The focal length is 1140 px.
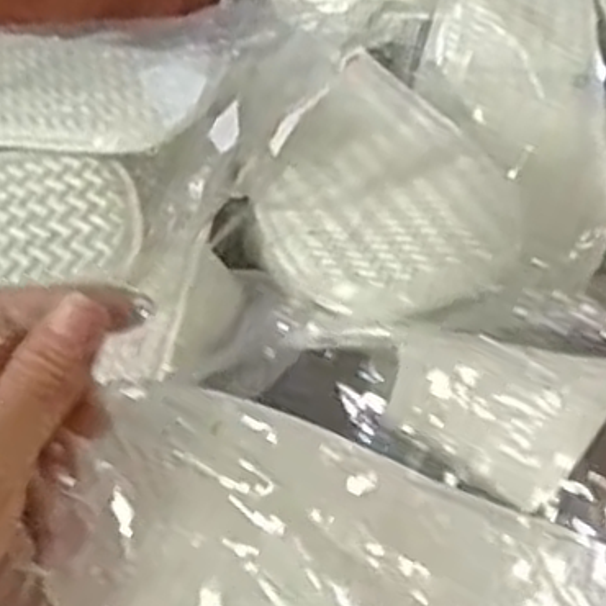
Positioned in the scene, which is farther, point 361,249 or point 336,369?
point 361,249

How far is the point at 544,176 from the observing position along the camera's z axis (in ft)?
1.77

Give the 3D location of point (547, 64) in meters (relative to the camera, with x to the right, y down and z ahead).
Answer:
(0.123, -0.120, 0.577)

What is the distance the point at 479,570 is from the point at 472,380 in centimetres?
7.1

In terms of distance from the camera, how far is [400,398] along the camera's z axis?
414mm

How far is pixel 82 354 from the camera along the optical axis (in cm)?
32.9

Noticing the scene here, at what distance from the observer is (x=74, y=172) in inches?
19.74

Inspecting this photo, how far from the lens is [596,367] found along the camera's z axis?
43.4cm

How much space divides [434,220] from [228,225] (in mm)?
87

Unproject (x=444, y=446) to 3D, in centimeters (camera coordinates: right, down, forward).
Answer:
(5.1, 5.2, 41.1)

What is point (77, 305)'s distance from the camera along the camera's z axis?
32.9 centimetres

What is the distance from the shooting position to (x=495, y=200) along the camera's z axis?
47.4cm

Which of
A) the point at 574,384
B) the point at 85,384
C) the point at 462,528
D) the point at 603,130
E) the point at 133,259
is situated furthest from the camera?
the point at 603,130

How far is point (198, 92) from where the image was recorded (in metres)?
0.48

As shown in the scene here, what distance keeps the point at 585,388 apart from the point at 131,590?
0.19m

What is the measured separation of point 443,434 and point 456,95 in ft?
0.69

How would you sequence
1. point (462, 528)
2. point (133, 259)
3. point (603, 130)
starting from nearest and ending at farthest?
point (462, 528) < point (133, 259) < point (603, 130)

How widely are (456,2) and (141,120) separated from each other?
0.672 feet

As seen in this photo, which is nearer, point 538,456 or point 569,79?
point 538,456

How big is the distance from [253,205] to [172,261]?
4.5 cm

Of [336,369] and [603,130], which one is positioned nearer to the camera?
[336,369]

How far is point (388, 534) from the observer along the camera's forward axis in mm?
381

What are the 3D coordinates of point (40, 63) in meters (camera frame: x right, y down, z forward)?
(-0.124, -0.113, 0.543)
